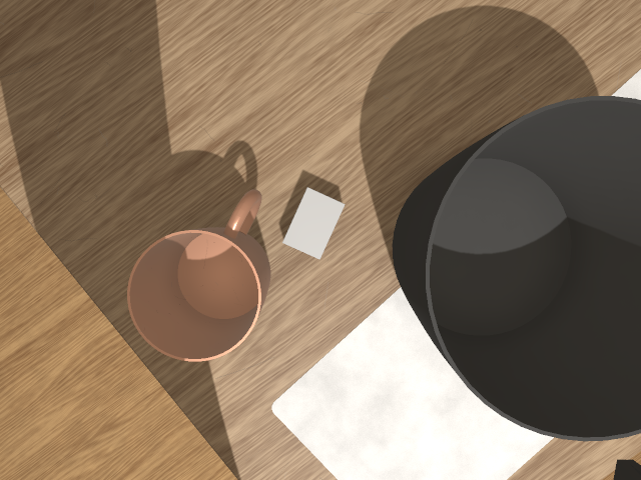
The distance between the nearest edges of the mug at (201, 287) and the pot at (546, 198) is 10.1cm.
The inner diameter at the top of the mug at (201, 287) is 8.7cm.
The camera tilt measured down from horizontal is 86°.
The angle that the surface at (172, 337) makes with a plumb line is 0°.
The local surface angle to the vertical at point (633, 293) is 4°.
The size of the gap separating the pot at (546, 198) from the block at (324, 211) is 4.9cm.
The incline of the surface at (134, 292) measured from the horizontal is 89°.
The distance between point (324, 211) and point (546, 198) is 20.8cm.
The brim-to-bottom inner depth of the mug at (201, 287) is 10.9cm.
